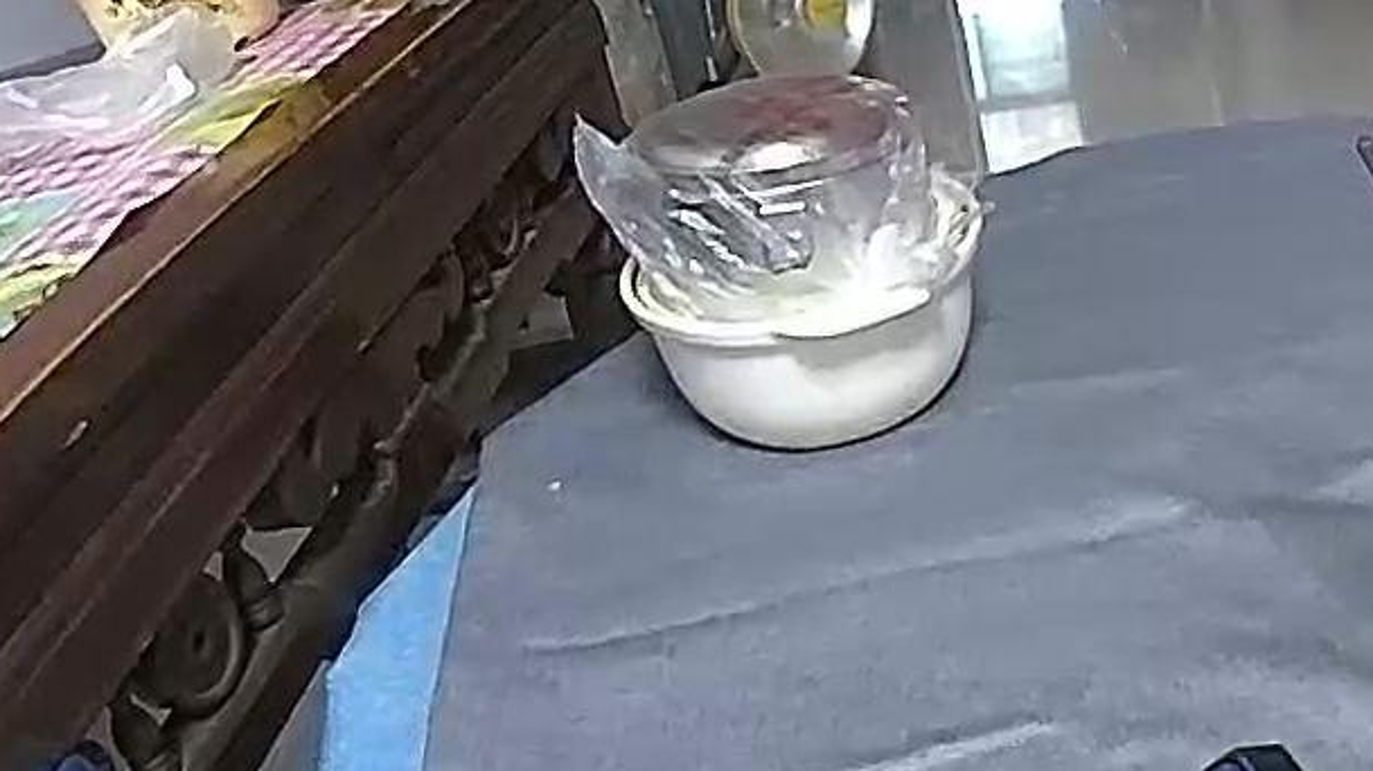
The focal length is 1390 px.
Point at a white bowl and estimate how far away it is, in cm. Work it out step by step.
Location: (774, 388)
Edge pixels: (667, 363), (969, 329)
Size in pixels = √((969 - 667)² + (363 - 329)²) = 304 px
Physical size ≈ 14.9 cm
Depth = focal length · physical size / size in pixels = 1390 · 14.9 / 304 = 68.1 cm
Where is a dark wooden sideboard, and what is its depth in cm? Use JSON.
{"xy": [122, 542], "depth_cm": 50.6}
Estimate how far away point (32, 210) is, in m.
0.673
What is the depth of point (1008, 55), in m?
3.099
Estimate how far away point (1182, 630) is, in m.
0.496
